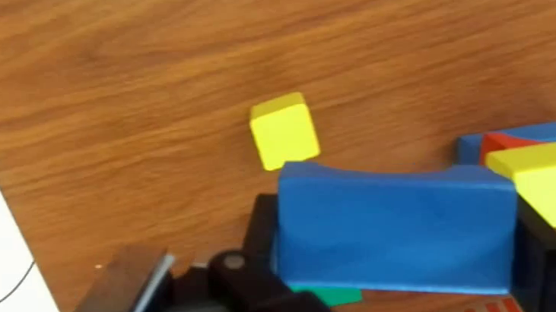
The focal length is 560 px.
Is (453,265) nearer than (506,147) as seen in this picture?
Yes

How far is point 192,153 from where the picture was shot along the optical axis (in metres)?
0.32

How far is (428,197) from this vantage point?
0.473 feet

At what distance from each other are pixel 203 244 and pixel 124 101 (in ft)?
0.32

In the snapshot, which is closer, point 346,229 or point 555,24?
point 346,229

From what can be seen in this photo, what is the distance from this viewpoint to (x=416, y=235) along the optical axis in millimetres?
146

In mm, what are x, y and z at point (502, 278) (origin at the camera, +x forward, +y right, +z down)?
(146, 59, 32)

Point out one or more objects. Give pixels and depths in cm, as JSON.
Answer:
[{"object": "blue arch block", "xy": [395, 224], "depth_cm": 14.6}]

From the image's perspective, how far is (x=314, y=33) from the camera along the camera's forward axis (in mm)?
300

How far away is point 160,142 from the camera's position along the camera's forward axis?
317 millimetres

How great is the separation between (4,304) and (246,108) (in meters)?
1.13

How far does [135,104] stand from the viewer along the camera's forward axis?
31.0cm

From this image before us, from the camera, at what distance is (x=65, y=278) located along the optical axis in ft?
1.12

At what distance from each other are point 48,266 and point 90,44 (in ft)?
0.45

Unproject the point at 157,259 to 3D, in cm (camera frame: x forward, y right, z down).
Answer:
(11.8, -2.5, 2.2)

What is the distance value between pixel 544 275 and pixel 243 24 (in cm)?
21.0

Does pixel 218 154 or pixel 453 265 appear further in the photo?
pixel 218 154

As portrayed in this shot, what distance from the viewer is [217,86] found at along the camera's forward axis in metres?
0.31
